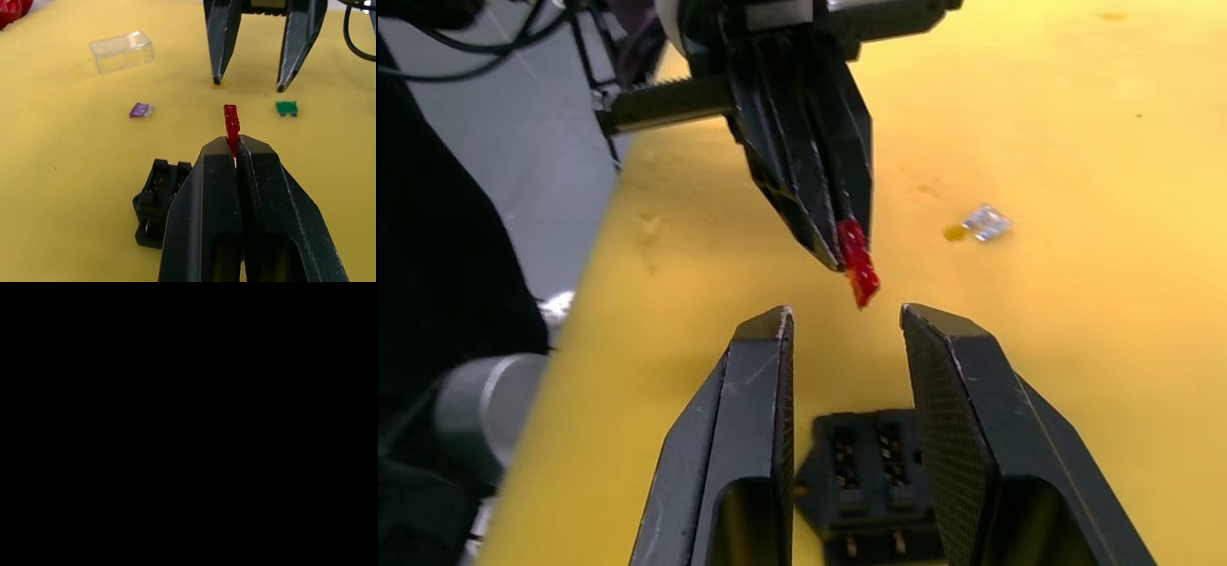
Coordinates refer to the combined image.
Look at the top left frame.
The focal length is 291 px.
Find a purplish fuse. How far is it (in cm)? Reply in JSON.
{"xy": [139, 111], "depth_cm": 26.2}
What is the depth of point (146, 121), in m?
0.253
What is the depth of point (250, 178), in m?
0.069
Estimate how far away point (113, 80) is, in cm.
30.7
